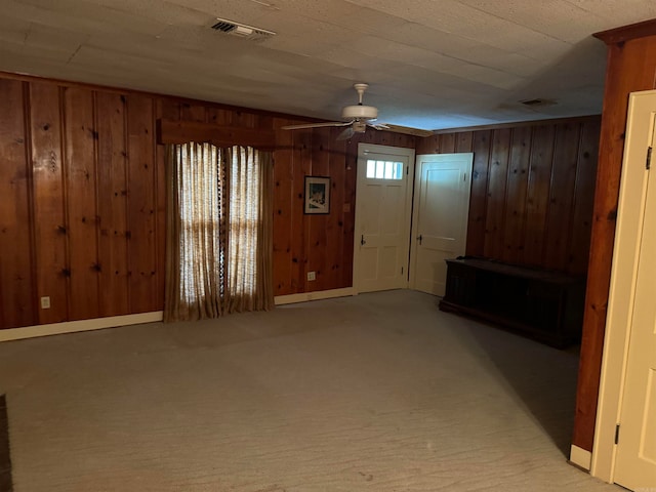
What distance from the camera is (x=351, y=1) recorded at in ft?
7.13

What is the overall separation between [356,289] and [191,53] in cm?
423

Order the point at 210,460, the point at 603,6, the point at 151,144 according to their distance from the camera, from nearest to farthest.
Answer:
the point at 603,6 → the point at 210,460 → the point at 151,144

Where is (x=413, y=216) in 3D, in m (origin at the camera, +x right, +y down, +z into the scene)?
(1.32, -0.45, 7.03)

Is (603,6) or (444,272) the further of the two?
(444,272)

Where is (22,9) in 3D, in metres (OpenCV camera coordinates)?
(-1.63, -1.26, 2.42)

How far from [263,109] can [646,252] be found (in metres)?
4.15

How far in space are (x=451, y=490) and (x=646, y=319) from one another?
1297mm

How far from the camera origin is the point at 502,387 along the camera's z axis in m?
3.57

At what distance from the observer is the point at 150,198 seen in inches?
189

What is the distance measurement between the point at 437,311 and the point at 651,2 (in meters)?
4.28

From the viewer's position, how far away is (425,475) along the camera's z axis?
243 centimetres

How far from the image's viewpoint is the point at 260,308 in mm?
5555

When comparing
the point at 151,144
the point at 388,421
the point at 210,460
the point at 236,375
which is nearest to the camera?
the point at 210,460

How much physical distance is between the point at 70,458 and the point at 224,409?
0.93m

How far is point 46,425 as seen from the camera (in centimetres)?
278

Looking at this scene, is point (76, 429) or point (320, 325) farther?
point (320, 325)

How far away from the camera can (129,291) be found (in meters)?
4.80

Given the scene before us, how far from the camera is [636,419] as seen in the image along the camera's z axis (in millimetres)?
2328

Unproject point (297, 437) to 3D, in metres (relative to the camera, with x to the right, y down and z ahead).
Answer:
(-0.18, 1.16, 2.76)

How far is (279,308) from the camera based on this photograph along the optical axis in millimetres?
5719

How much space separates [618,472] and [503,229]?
3787mm
